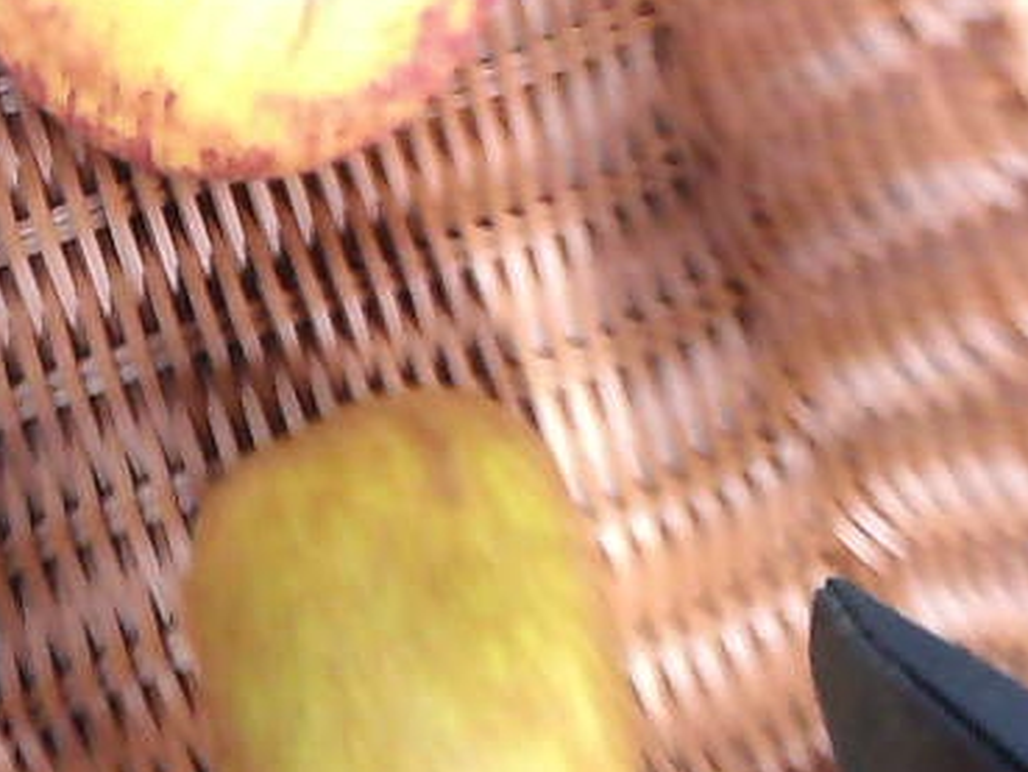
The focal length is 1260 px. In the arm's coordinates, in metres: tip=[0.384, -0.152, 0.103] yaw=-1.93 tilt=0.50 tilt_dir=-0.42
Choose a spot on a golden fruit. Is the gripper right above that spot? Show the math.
Golden fruit: at (413, 684)
Where the gripper would land: (413, 610)
Gap right in the picture: about 0.000 m
Gap up in the picture: about -0.008 m
Picture right, in the arm's axes = (cos(yaw), sin(yaw)) = (cos(-1.93), sin(-1.93)) = (-0.352, -0.936)
Picture up, in the arm's axes = (-sin(yaw), cos(yaw)) = (0.936, -0.352)
Move = gap right * picture right + gap up * picture up = 0.000 * (-0.352, -0.936) + (-0.008) * (0.936, -0.352) = (-0.007, 0.003) m
New position = tip + move = (0.384, -0.152) + (-0.007, 0.003) = (0.377, -0.149) m
Distance to move = sqrt((-0.007)^2 + 0.003^2) = 0.008 m
Lined up (within 0.02 m)? 0.008 < 0.02, so yes
